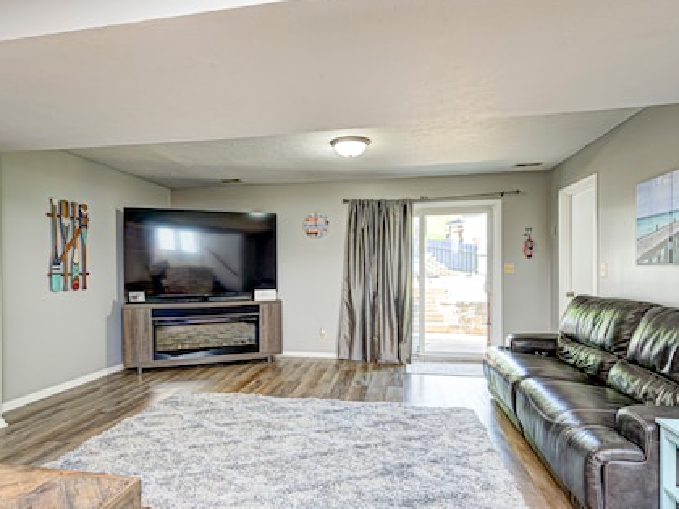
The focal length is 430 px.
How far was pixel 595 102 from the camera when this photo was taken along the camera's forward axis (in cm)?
252

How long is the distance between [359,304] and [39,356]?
142 inches

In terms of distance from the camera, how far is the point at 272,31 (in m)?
1.66

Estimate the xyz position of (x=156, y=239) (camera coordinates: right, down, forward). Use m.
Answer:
(-2.22, -0.16, 5.06)

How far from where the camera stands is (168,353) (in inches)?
196

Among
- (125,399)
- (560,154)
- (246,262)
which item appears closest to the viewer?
(125,399)

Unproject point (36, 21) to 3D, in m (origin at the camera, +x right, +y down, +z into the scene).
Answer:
(-1.16, -0.88, 1.62)

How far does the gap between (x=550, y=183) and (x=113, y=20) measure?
5086 millimetres

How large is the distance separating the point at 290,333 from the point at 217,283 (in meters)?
1.25

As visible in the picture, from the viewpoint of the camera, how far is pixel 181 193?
6251 millimetres

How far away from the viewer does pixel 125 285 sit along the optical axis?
16.2 ft

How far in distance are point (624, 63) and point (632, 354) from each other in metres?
1.75

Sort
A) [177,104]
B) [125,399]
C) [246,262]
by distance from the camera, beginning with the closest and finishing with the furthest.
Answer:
[177,104], [125,399], [246,262]

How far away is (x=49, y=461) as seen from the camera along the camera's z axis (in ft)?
8.28

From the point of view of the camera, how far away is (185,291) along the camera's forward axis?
5.22 metres

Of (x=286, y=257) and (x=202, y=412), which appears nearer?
(x=202, y=412)

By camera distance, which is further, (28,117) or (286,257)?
(286,257)

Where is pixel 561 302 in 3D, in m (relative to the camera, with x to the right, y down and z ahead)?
(2.47, 0.56, 4.99)

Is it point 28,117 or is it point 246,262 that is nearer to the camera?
point 28,117

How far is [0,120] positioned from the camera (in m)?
2.53

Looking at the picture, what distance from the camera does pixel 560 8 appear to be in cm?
158

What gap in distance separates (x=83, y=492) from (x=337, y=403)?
8.91 ft

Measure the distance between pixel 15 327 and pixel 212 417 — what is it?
6.48 ft
